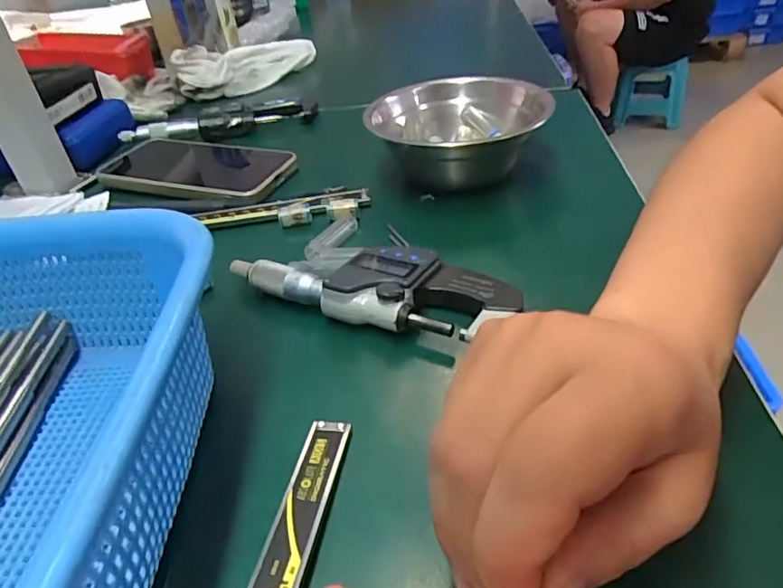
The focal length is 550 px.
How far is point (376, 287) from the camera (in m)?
0.276
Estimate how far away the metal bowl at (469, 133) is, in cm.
39.4
